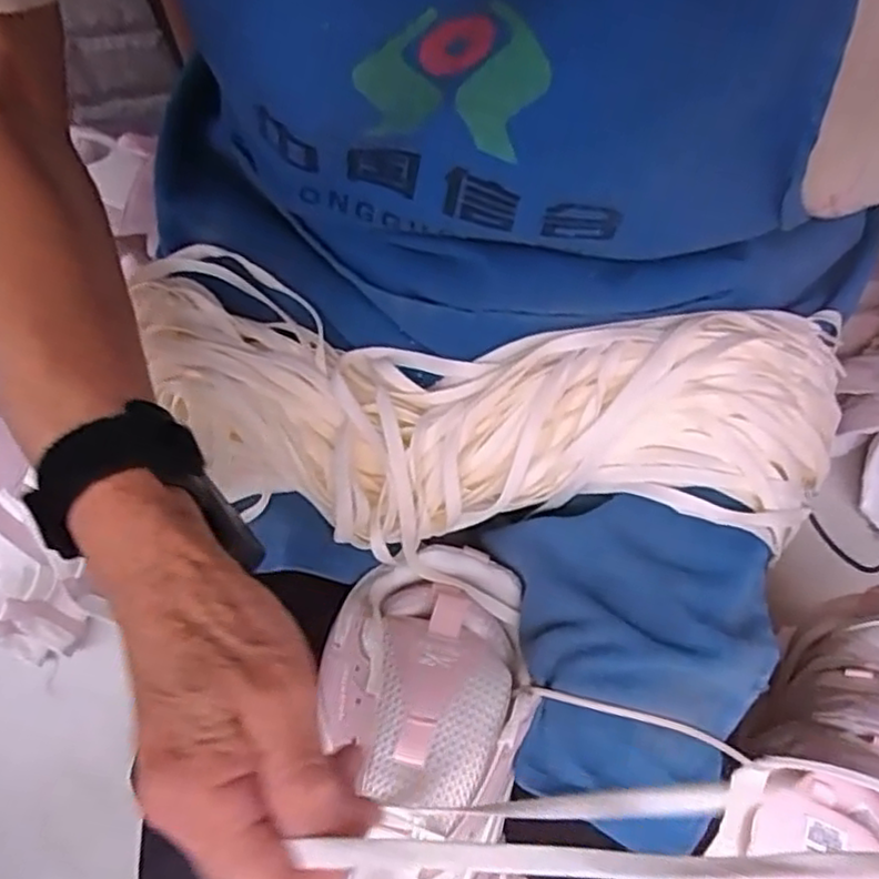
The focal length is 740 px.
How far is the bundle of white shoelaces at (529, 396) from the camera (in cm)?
36.5
